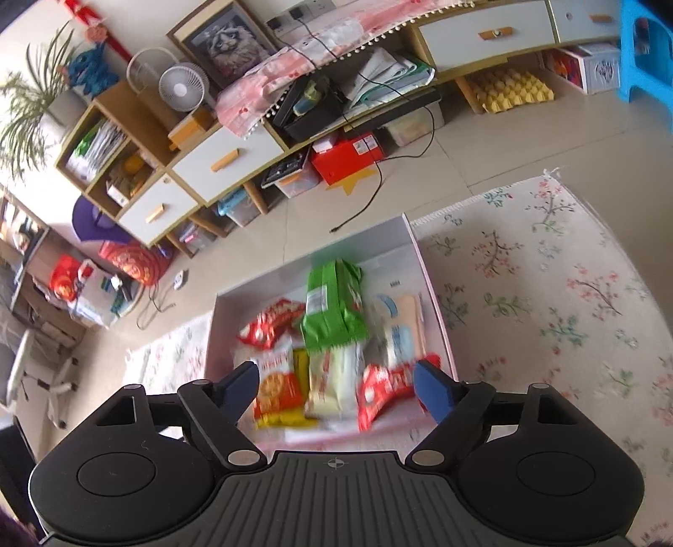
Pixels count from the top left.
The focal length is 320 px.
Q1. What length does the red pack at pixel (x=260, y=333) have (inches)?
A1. About 2.7 in, I think.

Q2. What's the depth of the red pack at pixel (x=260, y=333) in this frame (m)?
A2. About 0.318 m.

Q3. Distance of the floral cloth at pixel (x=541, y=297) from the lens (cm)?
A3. Maybe 22.7 cm.

